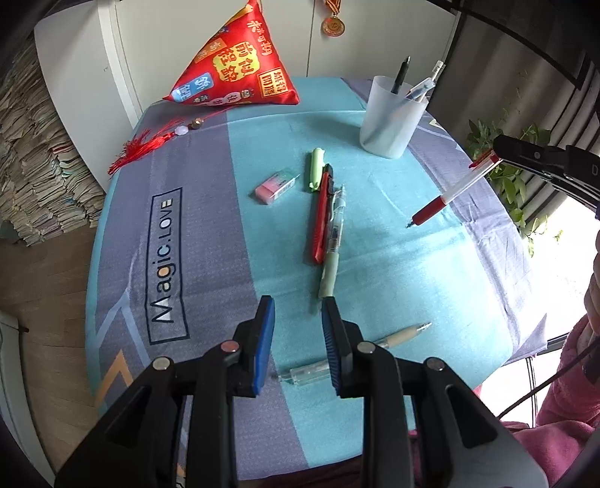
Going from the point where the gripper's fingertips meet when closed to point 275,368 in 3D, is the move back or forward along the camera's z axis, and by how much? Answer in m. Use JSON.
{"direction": "forward", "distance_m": 0.025}

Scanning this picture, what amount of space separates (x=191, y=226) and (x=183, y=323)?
0.095 metres

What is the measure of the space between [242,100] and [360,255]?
0.292 metres

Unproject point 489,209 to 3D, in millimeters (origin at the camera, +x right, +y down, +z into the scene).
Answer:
(285, -53, 259)

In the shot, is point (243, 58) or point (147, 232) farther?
point (243, 58)

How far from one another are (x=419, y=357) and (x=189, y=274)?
0.213 metres

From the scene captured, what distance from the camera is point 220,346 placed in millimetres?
75

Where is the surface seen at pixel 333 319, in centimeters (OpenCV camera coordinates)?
(1.4, 3.2, 9.6)

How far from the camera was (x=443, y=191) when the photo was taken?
0.263 m

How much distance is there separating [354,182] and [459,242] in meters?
0.145

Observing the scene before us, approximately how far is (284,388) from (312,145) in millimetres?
272

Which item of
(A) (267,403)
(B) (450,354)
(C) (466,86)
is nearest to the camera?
(A) (267,403)

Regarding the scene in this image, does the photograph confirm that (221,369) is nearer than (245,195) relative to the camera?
Yes

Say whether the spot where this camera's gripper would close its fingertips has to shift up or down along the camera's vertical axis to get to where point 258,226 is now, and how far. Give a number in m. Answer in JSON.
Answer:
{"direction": "up", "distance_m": 0.052}

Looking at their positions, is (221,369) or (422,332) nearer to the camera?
(221,369)

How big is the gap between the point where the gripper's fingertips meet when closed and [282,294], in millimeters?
56

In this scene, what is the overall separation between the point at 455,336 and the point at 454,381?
161 mm

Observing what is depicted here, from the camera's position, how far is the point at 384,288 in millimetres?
193

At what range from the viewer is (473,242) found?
224mm

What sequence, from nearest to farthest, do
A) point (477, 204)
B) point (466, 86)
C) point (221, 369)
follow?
1. point (221, 369)
2. point (477, 204)
3. point (466, 86)

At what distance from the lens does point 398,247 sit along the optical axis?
21.4 centimetres

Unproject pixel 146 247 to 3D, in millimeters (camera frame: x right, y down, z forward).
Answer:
(-153, 3, 191)

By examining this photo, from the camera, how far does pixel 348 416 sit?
0.457 ft

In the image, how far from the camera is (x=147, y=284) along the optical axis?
0.569 feet

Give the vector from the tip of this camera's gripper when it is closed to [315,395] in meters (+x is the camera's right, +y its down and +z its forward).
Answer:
(0.011, 0.079, 0.017)

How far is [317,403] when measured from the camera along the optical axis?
5.66 inches

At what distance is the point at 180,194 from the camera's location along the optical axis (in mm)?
225
